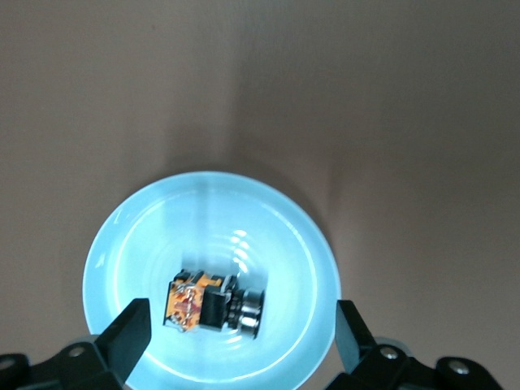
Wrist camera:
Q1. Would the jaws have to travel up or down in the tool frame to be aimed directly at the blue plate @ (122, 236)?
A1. Up

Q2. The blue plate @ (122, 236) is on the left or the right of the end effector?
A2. Left

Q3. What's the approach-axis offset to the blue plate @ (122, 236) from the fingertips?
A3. 6.7cm

